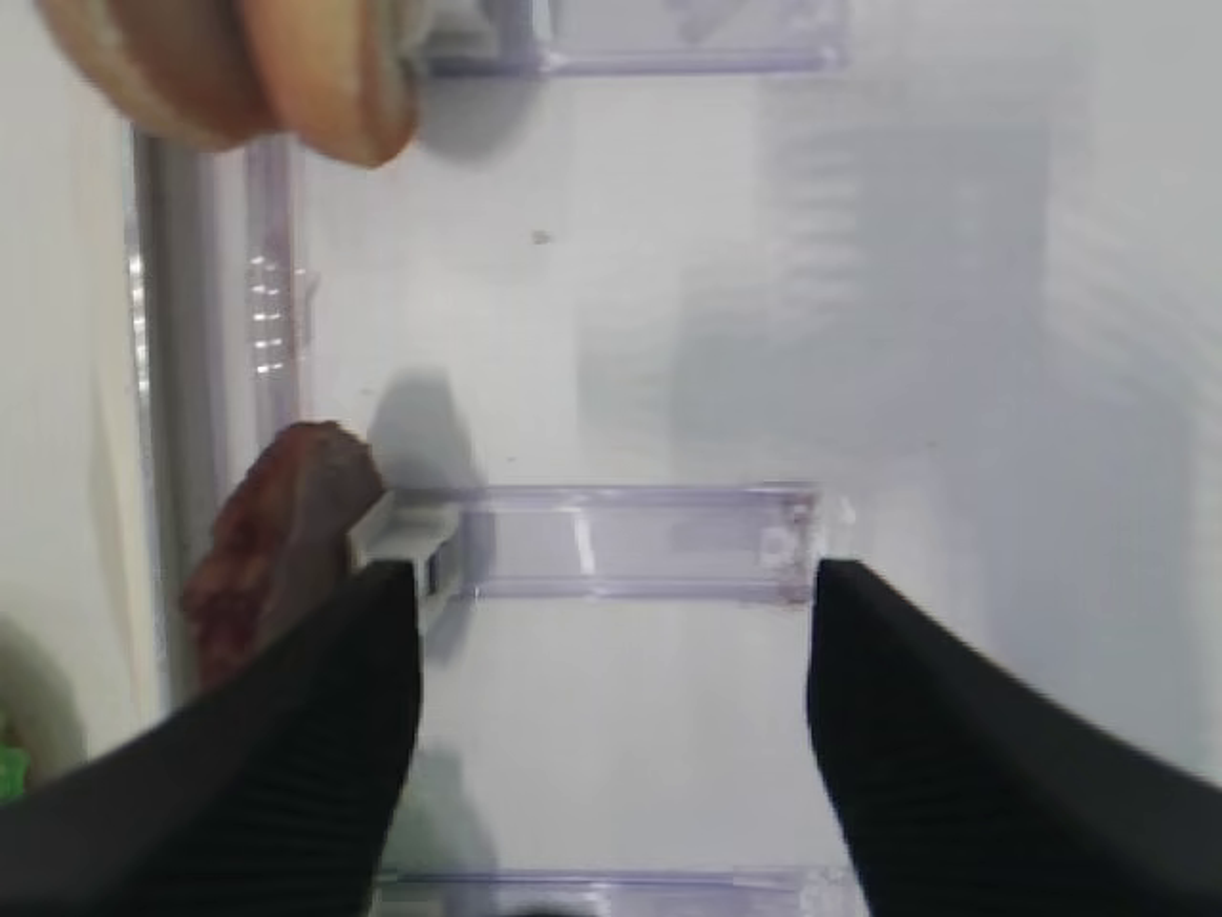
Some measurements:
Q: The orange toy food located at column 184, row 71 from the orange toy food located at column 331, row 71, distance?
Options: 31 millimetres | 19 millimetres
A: 31 millimetres
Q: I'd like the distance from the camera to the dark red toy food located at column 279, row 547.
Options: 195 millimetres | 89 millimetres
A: 195 millimetres
